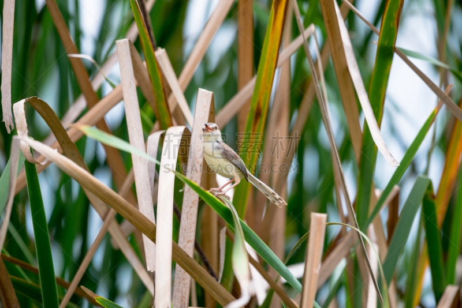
The estimated depth of the dry reed stalk at pixel (136, 142) from the camera is 0.352 metres.
The actual distance between the dry reed stalk at pixel (136, 142) and the small bird at pixel (230, 164) is close to 0.122 metres.
